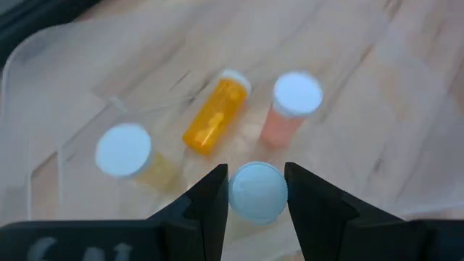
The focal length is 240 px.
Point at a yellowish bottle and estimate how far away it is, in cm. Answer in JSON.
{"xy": [130, 154], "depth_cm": 11.1}
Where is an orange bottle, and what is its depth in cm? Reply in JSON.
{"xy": [212, 115], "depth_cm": 17.0}
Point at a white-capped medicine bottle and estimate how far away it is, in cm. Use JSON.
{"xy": [257, 191], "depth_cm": 10.3}
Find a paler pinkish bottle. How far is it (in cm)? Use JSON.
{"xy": [288, 109], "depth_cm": 12.6}
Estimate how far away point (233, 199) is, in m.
0.103
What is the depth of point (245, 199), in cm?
10.2
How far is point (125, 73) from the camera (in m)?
0.206
